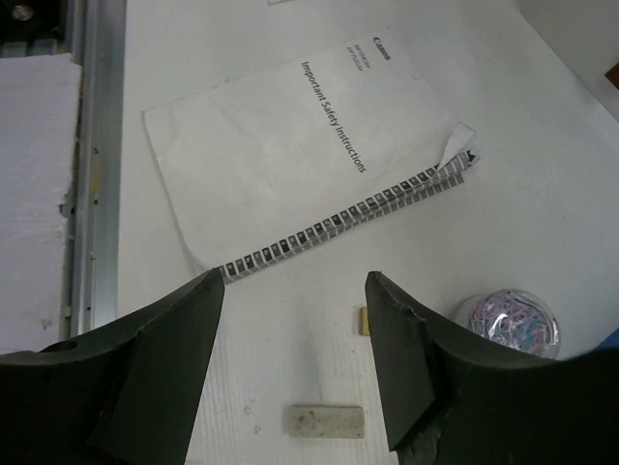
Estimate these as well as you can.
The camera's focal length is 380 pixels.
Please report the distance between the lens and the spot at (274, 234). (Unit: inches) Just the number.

12

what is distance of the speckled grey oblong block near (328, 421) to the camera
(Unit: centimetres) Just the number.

27

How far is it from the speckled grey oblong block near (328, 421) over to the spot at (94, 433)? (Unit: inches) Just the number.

9

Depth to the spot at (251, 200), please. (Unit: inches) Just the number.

13

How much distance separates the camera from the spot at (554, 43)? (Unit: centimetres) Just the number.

38

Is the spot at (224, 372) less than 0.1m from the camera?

no

